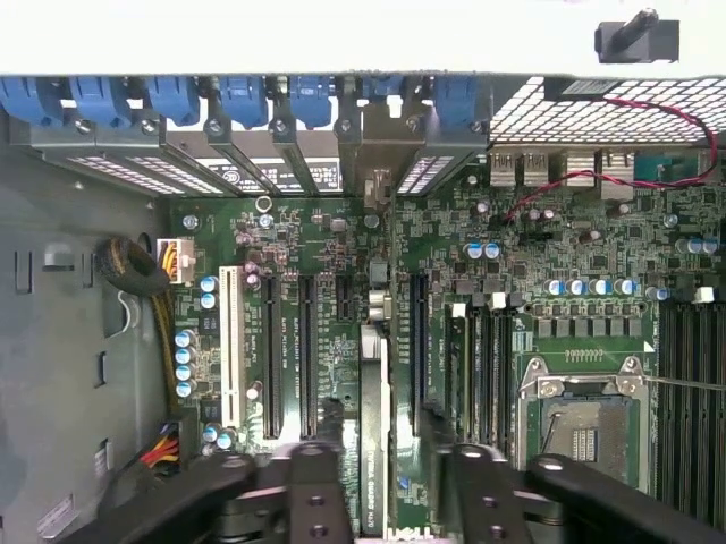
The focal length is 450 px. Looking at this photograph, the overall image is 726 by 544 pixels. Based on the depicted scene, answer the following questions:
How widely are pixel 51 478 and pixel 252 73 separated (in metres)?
0.157

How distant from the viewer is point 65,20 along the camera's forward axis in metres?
0.096

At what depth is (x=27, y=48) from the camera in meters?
0.096

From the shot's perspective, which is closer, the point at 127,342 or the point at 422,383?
the point at 127,342

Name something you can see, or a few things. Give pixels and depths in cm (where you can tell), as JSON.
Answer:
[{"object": "gpu", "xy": [377, 442]}, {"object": "green motherboard", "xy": [328, 227], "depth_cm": 24.8}, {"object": "CPU socket", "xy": [584, 419], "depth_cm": 25.2}]

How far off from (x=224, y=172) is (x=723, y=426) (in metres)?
0.304

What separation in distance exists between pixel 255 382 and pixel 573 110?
20.0 cm

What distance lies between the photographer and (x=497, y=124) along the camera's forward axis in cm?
18.5

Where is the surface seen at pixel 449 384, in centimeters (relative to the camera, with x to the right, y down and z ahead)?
(4.9, 6.0, 25.1)

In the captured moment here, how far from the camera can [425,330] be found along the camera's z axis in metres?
0.248

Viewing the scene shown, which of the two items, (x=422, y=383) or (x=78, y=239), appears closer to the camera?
(x=78, y=239)

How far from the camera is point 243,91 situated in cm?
12.3

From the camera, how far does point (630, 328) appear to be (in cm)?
24.8

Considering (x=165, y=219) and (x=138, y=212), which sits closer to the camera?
(x=138, y=212)

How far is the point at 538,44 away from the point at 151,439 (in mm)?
242

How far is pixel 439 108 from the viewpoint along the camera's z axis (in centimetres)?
12.8

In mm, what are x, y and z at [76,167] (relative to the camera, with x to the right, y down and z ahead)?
(-104, -40, 161)

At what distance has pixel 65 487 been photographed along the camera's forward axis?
0.542 feet
